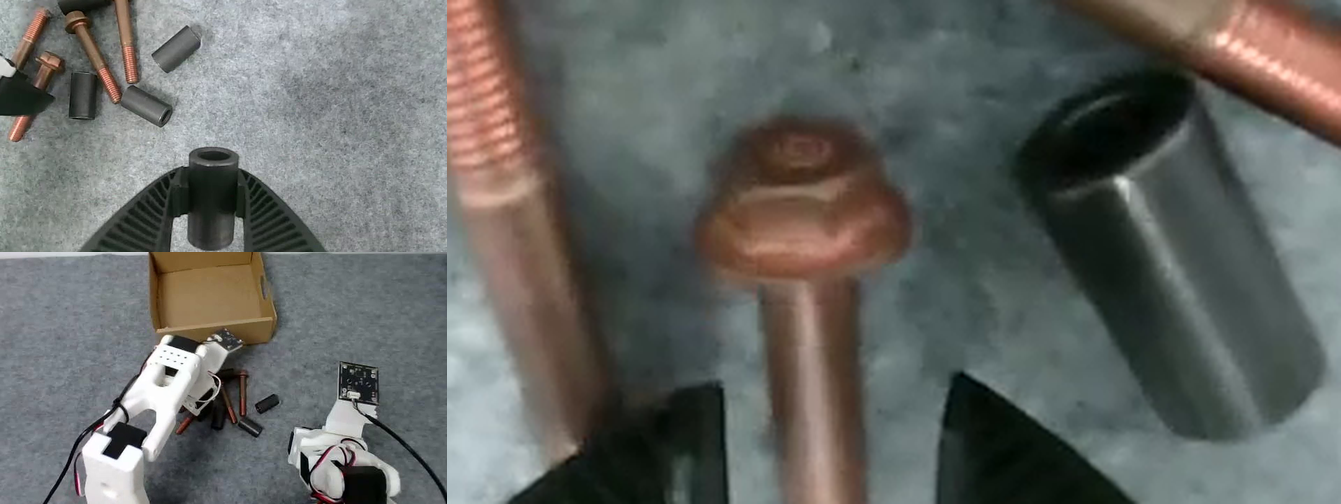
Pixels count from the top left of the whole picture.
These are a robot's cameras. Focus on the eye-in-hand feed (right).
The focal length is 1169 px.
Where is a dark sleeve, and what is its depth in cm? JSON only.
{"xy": [1169, 250], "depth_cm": 10.1}
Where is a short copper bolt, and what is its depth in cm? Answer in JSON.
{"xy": [805, 352], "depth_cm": 11.5}
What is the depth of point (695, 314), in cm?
12.3
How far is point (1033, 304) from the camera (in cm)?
12.3
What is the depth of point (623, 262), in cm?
11.9
